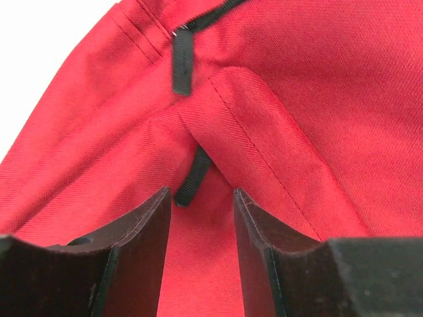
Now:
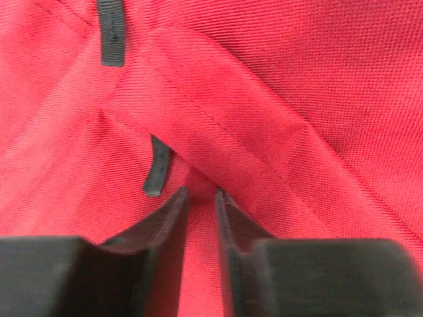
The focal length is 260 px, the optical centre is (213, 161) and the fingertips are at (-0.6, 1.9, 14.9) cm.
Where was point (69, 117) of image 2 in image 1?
[124, 123]
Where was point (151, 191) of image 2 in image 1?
[181, 202]
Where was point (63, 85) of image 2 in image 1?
[125, 97]
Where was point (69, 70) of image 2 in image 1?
[133, 86]
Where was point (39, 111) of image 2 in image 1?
[99, 114]
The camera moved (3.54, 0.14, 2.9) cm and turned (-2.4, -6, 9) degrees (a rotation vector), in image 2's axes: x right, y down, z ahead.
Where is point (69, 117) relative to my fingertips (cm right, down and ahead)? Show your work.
In image 1: (124, 123)
Lens distortion: small
Corrected for the turn = (124, 123) rotated by (2.4, 6, -9) degrees = (147, 125)
Disparity in x = 147 − 69 = 78 px
Pixels from centre = 147 − 213 = -66 px
Depth = (focal length × move right − pixels from centre × move ahead) / disparity = (260 × 3.54 − (-66) × 2.9) / 78 = (920.4 − (-191.4)) / 78 = 1111.8 / 78 = 14.3 cm
Right of the camera = (x − centre x) × depth / focal length = (69 − 213) × 14.3 / 260 = -7.9 cm
Down from the camera = (y − centre y) × depth / focal length = (117 − 161) × 14.3 / 260 = -2.4 cm
Offset = (right, down, depth) − fingertips = (-7.9, -2.4, 14.3) − (-0.6, 1.9, 14.9) = (-7.3, -4.3, -0.6) cm
Between the fingers? no
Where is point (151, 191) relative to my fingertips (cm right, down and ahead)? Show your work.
In image 1: (181, 202)
Lens distortion: small
Corrected for the turn = (181, 202) rotated by (2.4, 6, -9) degrees = (214, 193)
Disparity in x = 214 − 151 = 63 px
Pixels from centre = 214 − 213 = 1 px
Depth = (focal length × move right − pixels from centre × move ahead) / disparity = (260 × 3.54 − 1 × 2.9) / 63 = (920.4 − 2.9) / 63 = 917.5 / 63 = 14.6 cm
Right of the camera = (x − centre x) × depth / focal length = (151 − 213) × 14.6 / 260 = -3.5 cm
Down from the camera = (y − centre y) × depth / focal length = (191 − 161) × 14.6 / 260 = 1.7 cm
Offset = (right, down, depth) − fingertips = (-3.5, 1.7, 14.6) − (-0.6, 1.9, 14.9) = (-2.9, -0.2, -0.3) cm
Between the fingers? maybe
